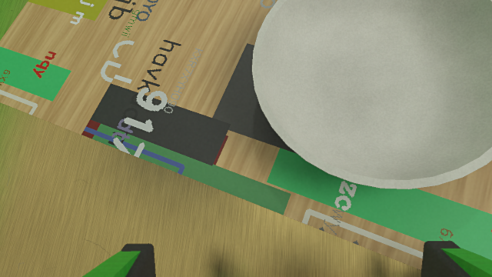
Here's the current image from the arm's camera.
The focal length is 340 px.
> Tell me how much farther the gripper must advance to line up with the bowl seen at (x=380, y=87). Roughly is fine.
0.06 m
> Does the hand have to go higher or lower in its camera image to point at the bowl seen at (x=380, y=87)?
Up
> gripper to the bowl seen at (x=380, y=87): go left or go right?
Right
